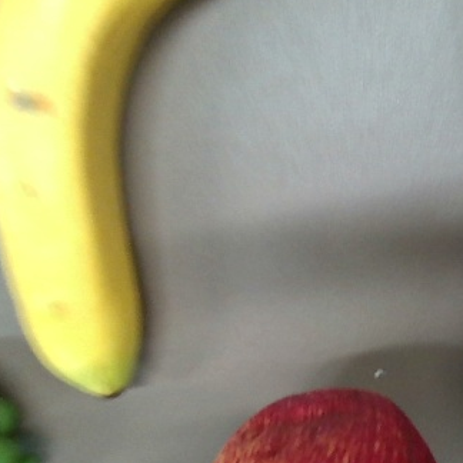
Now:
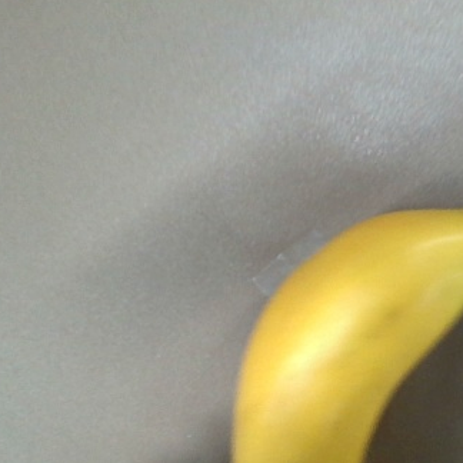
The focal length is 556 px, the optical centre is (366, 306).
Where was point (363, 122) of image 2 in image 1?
out of view
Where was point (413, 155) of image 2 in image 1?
out of view
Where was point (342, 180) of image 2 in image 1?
out of view
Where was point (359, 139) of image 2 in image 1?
out of view
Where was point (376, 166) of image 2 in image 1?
out of view
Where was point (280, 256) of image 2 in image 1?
out of view
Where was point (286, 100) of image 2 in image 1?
out of view
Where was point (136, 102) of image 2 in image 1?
out of view
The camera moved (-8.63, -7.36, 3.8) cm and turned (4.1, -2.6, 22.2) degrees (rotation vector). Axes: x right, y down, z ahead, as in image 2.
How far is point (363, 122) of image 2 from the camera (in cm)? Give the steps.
Match in image 1: out of view, so can't triangulate
Estimated depth ~ 14.4 cm
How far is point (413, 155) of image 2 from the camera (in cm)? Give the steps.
Match in image 1: out of view, so can't triangulate
Estimated depth ~ 14.5 cm
